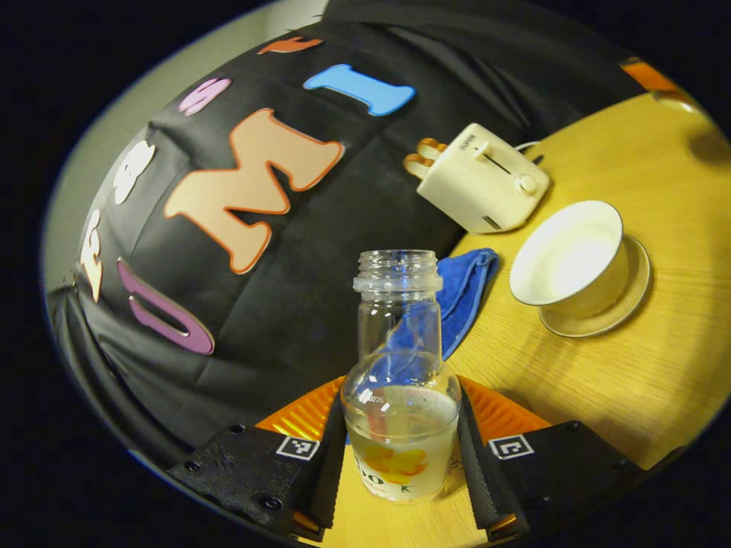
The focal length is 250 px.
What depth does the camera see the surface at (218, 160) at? Looks like 16.8 in.
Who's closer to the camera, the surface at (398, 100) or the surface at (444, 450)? Looks like the surface at (444, 450).
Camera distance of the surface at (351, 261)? Approximately 18.2 in.
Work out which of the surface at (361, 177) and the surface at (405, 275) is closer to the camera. That's the surface at (405, 275).
